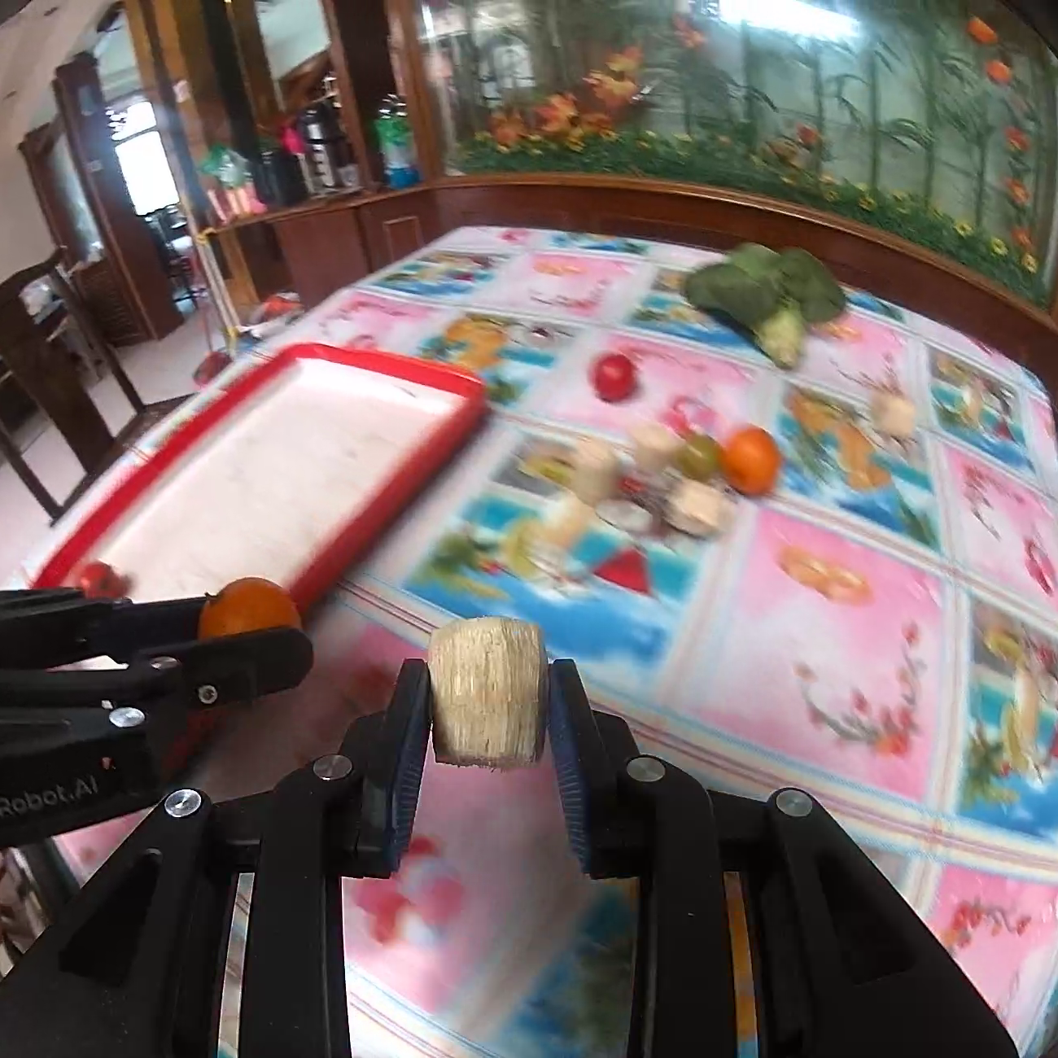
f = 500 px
the beige chunk at pixel (488, 670) span across (mm): 25
